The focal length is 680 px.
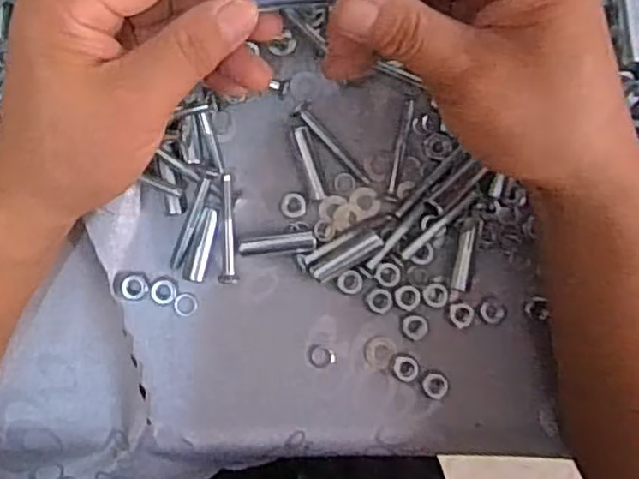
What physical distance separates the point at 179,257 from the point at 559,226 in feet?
0.580

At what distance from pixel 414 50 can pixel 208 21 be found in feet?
0.256

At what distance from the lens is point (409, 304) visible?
370mm

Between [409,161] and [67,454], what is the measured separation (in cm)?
23.9

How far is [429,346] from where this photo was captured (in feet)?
1.221

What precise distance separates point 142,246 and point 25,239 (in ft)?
0.290

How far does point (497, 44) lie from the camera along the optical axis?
26.1 centimetres

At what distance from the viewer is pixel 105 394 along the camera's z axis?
34.5cm

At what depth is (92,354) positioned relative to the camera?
13.51 inches

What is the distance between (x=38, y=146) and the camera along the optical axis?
0.239 meters

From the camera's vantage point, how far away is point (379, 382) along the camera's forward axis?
372mm

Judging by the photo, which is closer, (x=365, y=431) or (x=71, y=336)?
(x=71, y=336)

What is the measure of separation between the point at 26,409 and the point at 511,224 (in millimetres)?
270

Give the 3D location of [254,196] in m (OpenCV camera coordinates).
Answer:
(-0.036, -0.023, 0.358)

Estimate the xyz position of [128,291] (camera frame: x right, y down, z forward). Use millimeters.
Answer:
(-99, 27, 341)

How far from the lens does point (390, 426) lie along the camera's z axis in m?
0.376

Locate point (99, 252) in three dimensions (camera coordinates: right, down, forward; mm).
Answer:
(-114, 7, 337)

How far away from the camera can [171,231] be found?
13.65 inches

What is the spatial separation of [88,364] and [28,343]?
33 mm
